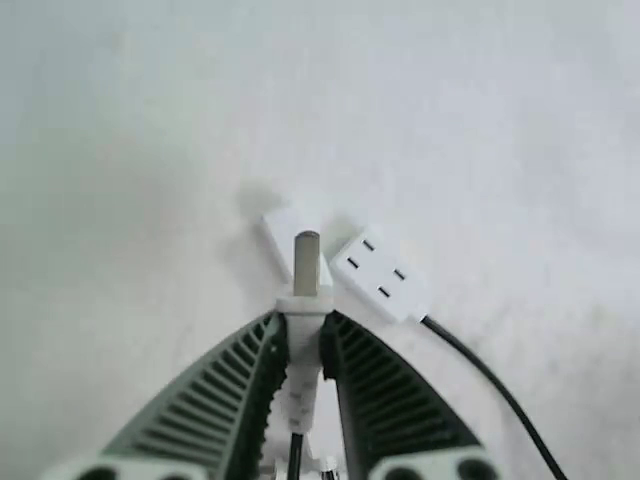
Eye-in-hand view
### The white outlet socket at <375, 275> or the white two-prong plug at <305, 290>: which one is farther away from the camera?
white outlet socket

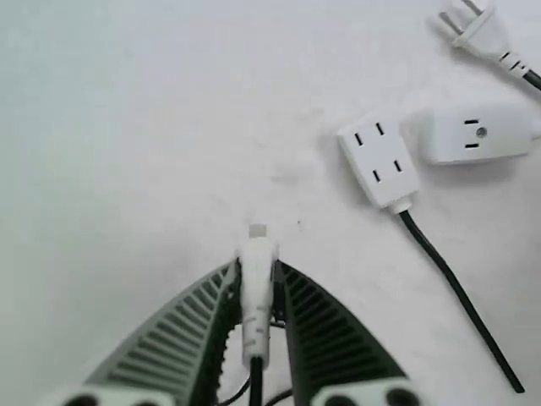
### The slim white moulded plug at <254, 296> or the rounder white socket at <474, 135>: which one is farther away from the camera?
rounder white socket

